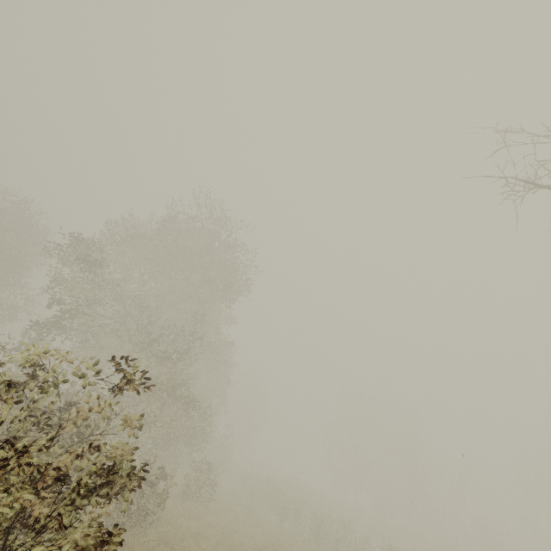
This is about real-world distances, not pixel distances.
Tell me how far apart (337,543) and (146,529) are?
1087cm

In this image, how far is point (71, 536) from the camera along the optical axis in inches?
85.3

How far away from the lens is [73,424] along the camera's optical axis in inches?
107

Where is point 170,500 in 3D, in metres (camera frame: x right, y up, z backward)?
(-5.76, -12.30, -15.05)

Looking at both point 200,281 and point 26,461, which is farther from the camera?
point 200,281

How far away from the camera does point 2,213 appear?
21766 mm

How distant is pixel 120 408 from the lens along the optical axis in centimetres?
1391

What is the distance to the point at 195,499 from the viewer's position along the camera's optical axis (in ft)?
55.8

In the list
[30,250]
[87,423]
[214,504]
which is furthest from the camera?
[30,250]

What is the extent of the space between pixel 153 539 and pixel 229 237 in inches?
637

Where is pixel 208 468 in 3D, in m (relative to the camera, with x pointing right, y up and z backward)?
(-4.09, -11.85, -16.89)

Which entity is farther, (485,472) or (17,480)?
(485,472)

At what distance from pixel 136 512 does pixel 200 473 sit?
7445 mm

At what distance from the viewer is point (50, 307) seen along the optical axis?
13.8 meters

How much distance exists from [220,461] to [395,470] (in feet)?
102

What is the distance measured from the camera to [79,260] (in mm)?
13711

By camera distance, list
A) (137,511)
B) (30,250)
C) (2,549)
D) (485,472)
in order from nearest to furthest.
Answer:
(2,549)
(137,511)
(30,250)
(485,472)

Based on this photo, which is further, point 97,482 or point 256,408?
point 256,408

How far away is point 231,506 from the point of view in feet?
57.6
